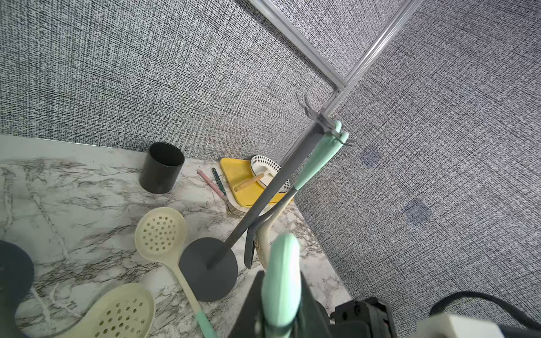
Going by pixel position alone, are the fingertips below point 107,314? No.
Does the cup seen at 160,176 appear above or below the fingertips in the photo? Above.
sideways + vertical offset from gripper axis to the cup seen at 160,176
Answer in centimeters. 27.3 centimeters left; 12.2 centimeters down.
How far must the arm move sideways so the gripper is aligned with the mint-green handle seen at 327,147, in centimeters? 7.0 centimeters right.
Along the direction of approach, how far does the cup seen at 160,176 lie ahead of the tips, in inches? 13.0 inches.
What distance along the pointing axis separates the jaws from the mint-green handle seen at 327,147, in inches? 7.1 inches.
